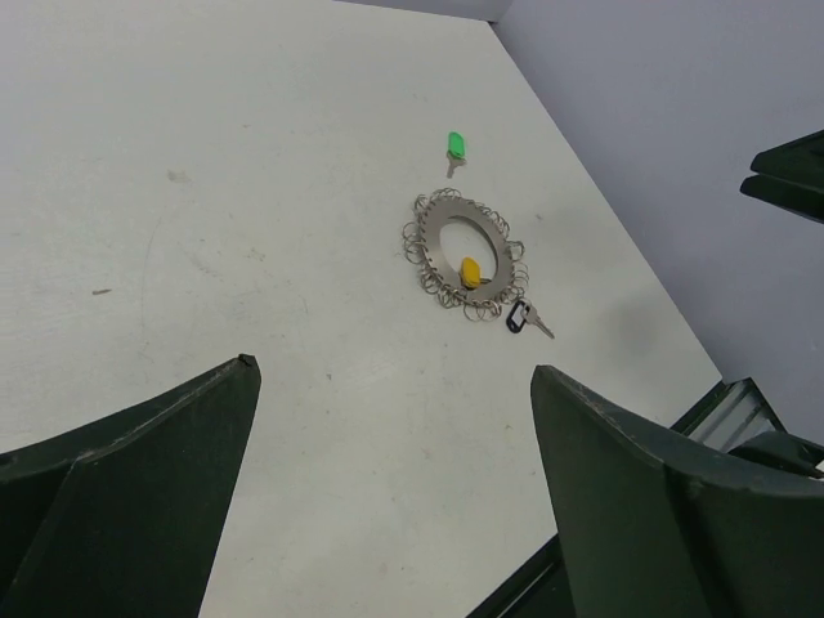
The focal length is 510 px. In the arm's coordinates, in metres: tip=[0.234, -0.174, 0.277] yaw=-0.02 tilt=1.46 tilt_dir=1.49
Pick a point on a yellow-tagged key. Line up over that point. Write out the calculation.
Yellow-tagged key: pixel (470, 271)
Spot straight below the gripper: (219, 515)
Gap right in the picture ≈ 0.213 m
Gap up in the picture ≈ 0.274 m
Picture right, in the arm's axes = (cos(yaw), sin(yaw)) = (cos(-0.02), sin(-0.02)) = (1.000, -0.020)
Picture up, in the arm's axes = (-sin(yaw), cos(yaw)) = (0.020, 1.000)
Move = gap right × picture right + gap up × picture up = 0.213 × (1.000, -0.020) + 0.274 × (0.020, 1.000) = (0.218, 0.270) m
New position = tip + move = (0.234, -0.174) + (0.218, 0.270) = (0.452, 0.096) m
Distance to move = √(0.218² + 0.270²) = 0.347 m
Lined up before the move (within 0.02 m)? 0.347 ≥ 0.02, so no
